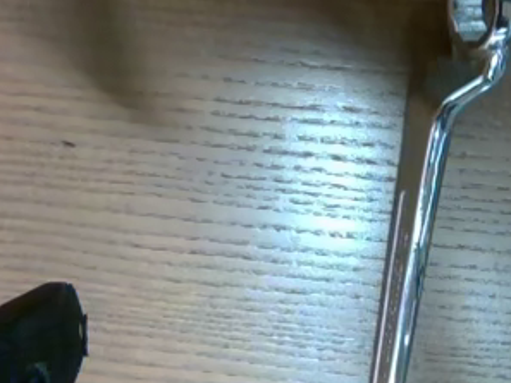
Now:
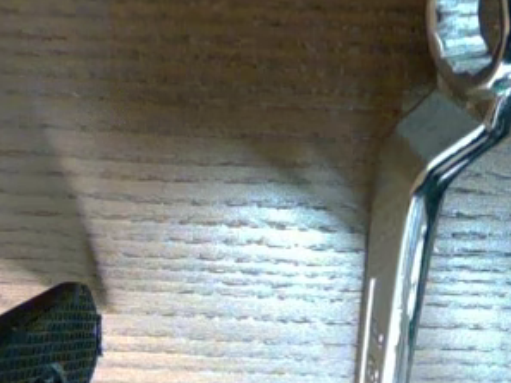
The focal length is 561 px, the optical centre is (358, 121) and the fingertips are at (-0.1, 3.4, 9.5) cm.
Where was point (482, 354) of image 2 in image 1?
[481, 272]
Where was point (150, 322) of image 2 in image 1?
[233, 231]
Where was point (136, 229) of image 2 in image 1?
[232, 155]
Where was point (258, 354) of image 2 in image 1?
[311, 263]
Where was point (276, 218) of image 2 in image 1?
[333, 151]
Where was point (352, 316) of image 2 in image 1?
[384, 234]
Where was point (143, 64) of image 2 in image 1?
[251, 33]
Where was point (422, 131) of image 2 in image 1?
[440, 81]
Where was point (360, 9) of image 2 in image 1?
[401, 2]
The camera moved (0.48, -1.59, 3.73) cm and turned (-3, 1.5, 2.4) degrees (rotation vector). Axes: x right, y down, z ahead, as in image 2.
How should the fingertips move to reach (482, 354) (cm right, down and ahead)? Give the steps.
Match in image 1: (481, 272)
Lens distortion: small
With the camera's turn undone = (481, 272) rotated by (3, -1.5, -2.4) degrees = (470, 235)
Disparity in y = 235 - 354 = -119 px
Pixels from centre = 235 - 121 = 114 px
Depth = (focal length · move down - pixels from centre · move ahead) / disparity = (561 · (-1.59) - 114 · 3.73) / (-119) = (-891.99 - 425.22) / (-119) = -1317.21 / (-119) = 11.1 cm
Right of the camera = (x - centre x) · depth / focal length = (482 - 358) · 11.1 / 561 = 2.5 cm
Down from the camera = (y - centre y) · depth / focal length = (354 - 121) · 11.1 / 561 = 4.6 cm
From the fingertips = (right, down, depth) - fingertips = (2.5, 4.6, 11.1) - (-0.1, 3.4, 9.5) = (2.6, 1.2, 1.6) cm
If I closed now, would that point be between the fingertips? no
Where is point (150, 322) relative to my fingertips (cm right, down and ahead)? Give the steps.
Match in image 1: (233, 231)
Lens distortion: small
With the camera's turn undone = (233, 231) rotated by (3, -1.5, -2.4) degrees = (223, 207)
Disparity in y = 207 - 322 = -115 px
Pixels from centre = 207 - 121 = 86 px
Depth = (focal length · move down - pixels from centre · move ahead) / disparity = (561 · (-1.59) - 86 · 3.73) / (-115) = (-891.99 - 320.78) / (-115) = -1212.77 / (-115) = 10.5 cm
Right of the camera = (x - centre x) · depth / focal length = (150 - 358) · 10.5 / 561 = -3.9 cm
Down from the camera = (y - centre y) · depth / focal length = (322 - 121) · 10.5 / 561 = 3.8 cm
From the fingertips = (right, down, depth) - fingertips = (-3.9, 3.8, 10.5) - (-0.1, 3.4, 9.5) = (-3.8, 0.4, 1.0) cm
If I closed now, would that point be between the fingertips? maybe
